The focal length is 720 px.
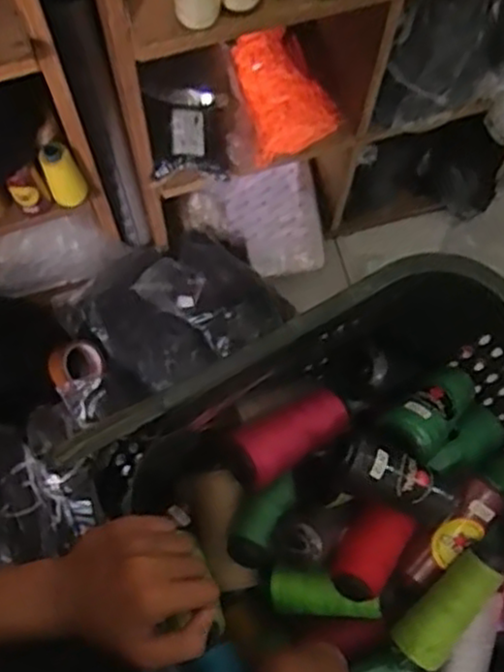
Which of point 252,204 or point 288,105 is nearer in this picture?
point 288,105

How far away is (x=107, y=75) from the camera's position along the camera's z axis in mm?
1071

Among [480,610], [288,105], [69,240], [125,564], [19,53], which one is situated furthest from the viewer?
[69,240]

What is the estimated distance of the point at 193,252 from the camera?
53.00 inches

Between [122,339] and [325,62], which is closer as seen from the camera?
[325,62]

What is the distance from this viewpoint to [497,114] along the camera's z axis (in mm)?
1172

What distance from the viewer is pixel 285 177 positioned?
1.397 m

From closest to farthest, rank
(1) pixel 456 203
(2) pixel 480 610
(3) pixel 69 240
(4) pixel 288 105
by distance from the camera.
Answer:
(2) pixel 480 610 → (4) pixel 288 105 → (3) pixel 69 240 → (1) pixel 456 203

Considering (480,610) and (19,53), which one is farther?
(19,53)

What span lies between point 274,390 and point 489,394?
201 millimetres

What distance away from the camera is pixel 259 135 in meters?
1.170

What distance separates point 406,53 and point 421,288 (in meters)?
0.598

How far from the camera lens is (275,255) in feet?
4.612

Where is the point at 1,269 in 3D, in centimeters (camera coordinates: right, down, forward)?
(-44.1, -11.1, 129.5)

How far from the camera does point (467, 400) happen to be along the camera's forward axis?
65.6 cm

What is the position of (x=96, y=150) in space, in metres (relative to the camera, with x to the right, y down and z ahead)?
(-0.245, -0.285, 1.186)

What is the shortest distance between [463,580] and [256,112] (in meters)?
0.838

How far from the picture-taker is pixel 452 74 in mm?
1095

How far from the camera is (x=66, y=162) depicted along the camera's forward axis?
3.478 ft

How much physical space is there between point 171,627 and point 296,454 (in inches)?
7.21

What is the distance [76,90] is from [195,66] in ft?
0.695

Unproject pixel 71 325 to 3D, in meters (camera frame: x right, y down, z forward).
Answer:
(-0.356, -0.015, 1.435)

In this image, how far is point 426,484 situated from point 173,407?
0.206 meters
